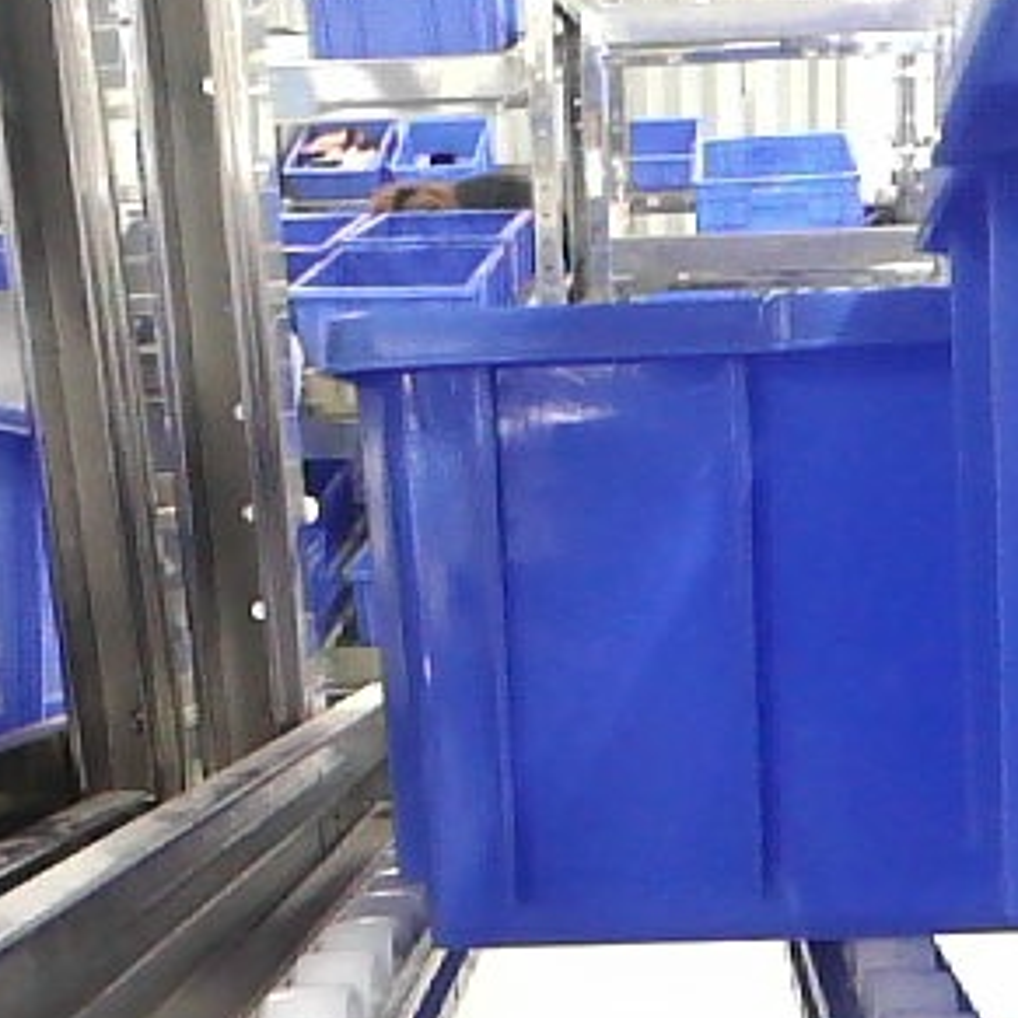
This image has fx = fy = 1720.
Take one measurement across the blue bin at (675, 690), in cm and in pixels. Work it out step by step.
True size ≈ 18.6 cm
Edges: (654, 307), (690, 936)
Apparent size = √((690 − 654)² + (936 − 307)²) = 630 px
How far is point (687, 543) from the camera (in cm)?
45.8
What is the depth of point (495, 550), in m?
0.466
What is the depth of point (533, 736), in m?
0.483
